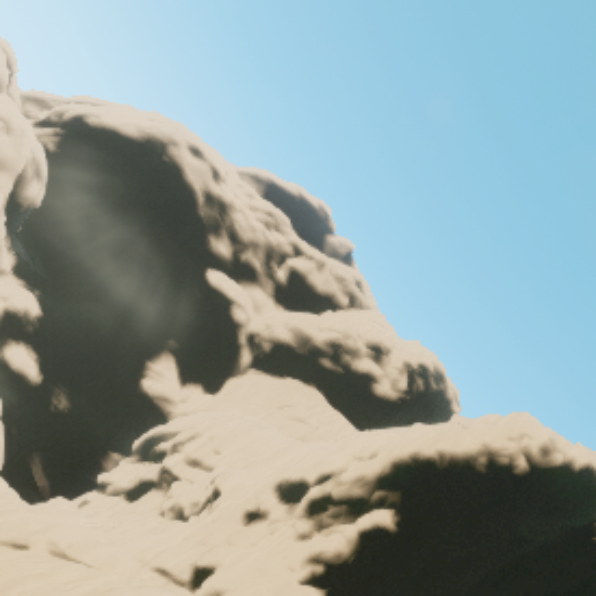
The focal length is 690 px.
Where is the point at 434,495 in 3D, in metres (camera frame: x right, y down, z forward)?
(7.90, 10.71, 38.15)

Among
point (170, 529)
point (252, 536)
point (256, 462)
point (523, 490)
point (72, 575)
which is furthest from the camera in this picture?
point (256, 462)

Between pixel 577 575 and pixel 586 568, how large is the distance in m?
0.58

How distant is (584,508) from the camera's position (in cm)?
3882

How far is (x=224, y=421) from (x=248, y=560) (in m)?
23.9

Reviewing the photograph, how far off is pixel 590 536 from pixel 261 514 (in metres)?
19.3

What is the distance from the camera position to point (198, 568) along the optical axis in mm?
38922

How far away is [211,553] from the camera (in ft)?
128

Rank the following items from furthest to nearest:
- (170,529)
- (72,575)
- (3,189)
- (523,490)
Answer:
(3,189) > (170,529) > (523,490) > (72,575)

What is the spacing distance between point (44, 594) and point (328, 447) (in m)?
33.4

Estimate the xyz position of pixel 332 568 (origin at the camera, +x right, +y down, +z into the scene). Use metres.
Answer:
(2.36, 13.89, 37.56)

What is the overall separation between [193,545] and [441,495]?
1362cm

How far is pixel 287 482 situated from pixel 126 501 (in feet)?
60.5

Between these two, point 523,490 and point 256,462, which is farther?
point 256,462

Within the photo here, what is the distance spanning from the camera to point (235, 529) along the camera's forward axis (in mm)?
42528

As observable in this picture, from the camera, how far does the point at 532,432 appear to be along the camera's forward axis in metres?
40.2

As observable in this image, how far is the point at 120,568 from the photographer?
1443 inches

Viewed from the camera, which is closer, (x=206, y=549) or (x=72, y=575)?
(x=72, y=575)

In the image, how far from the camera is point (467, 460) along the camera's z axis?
129 ft

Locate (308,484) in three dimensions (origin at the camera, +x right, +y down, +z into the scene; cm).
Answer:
(130, 1107, 4363)

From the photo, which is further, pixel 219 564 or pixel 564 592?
pixel 219 564

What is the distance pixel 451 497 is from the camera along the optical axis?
38353 millimetres

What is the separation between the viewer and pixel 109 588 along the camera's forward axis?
108 ft
